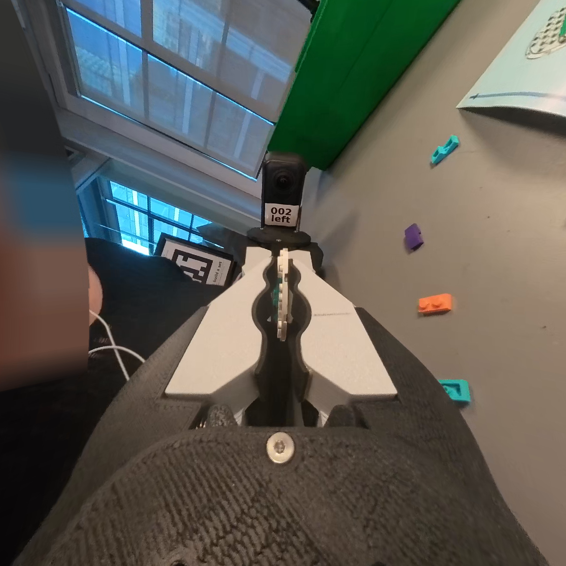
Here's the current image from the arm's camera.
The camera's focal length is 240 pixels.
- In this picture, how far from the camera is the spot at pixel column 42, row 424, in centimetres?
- About 16.5 centimetres.
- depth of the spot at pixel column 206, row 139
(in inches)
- About 110.5 inches.
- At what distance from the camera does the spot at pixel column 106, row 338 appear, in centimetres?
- About 22.4 centimetres.
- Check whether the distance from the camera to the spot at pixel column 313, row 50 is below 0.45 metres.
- Yep.
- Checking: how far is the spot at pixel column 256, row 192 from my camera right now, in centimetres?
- About 320.6 centimetres.
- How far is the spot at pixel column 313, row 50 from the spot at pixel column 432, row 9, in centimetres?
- About 10.6 centimetres.
